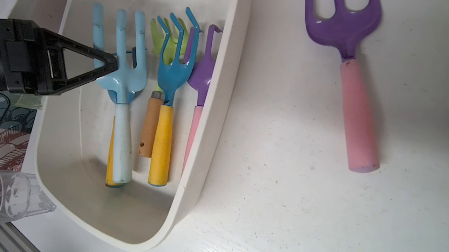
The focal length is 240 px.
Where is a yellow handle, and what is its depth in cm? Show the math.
Position in the image: (159, 168)
Edges: (157, 185), (168, 106)
Size in pixels = sqrt((168 - 157)^2 + (185 - 106)^2) = 80 px
Real size: about 9.8 cm
Distance = focal length * real size / size in pixels = 240 * 9.8 / 80 = 29.4 cm
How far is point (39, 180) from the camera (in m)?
0.329
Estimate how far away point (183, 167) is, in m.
0.322
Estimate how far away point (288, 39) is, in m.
0.276
